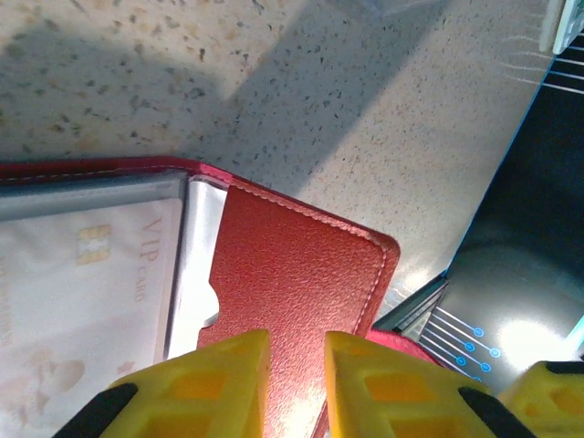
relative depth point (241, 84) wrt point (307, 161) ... -5.0 cm
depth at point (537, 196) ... 56.1 cm
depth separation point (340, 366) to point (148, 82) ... 3.3 cm
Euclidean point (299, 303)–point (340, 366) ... 4.2 cm
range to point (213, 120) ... 12.5 cm
